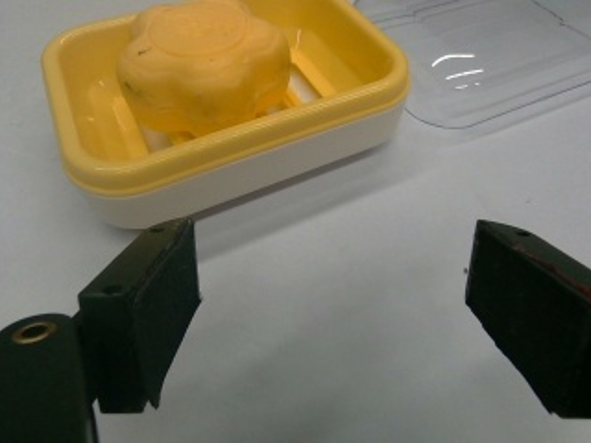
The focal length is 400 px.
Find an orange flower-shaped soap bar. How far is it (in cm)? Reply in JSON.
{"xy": [205, 59], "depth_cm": 13.6}
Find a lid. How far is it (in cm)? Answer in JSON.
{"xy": [501, 52], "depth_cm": 21.8}
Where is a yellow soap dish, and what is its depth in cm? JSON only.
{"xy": [150, 178], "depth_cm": 12.3}
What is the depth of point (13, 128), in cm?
18.2
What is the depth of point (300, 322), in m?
0.131
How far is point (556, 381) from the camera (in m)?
0.070
